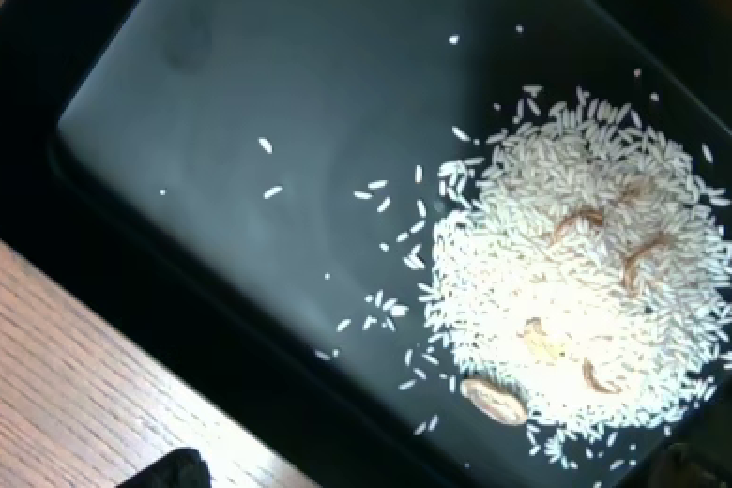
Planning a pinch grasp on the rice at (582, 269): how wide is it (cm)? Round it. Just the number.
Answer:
12
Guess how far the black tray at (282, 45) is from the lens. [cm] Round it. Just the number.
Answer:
21
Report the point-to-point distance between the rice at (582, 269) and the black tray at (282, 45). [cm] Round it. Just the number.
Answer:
13
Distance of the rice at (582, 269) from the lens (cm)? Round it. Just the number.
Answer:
21
